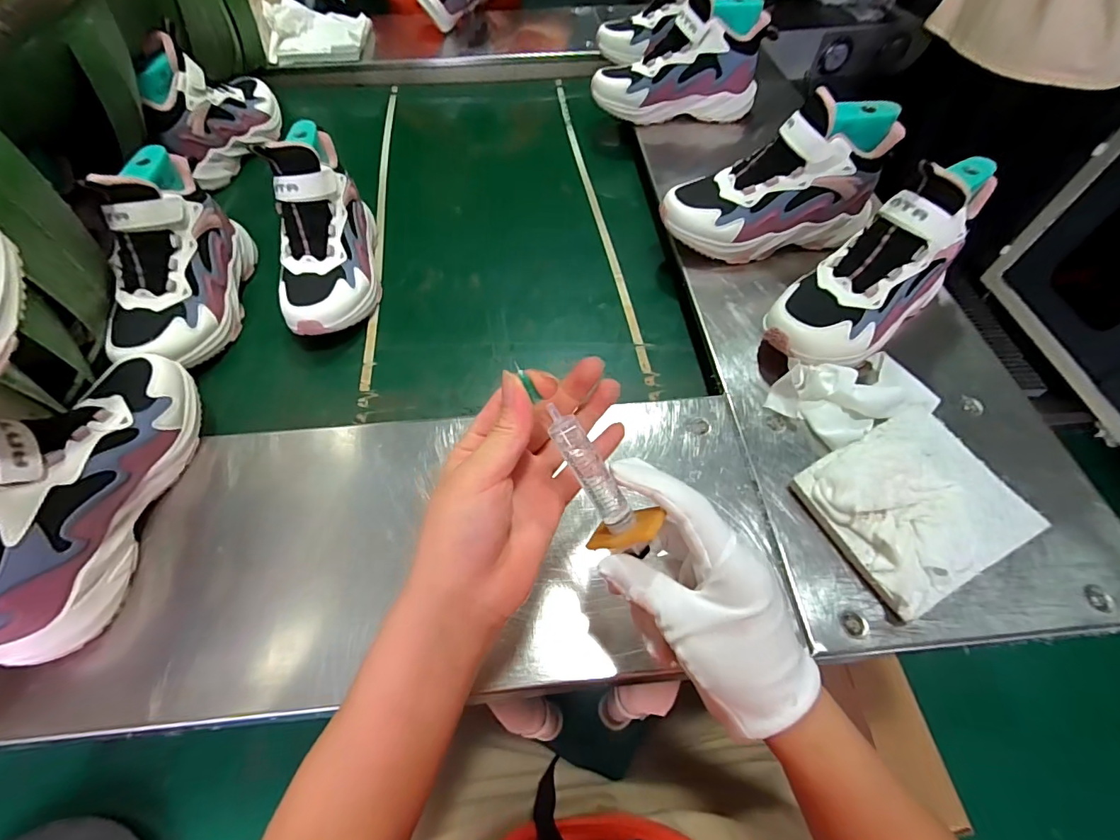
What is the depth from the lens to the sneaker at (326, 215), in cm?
53.3
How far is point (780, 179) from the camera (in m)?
0.492
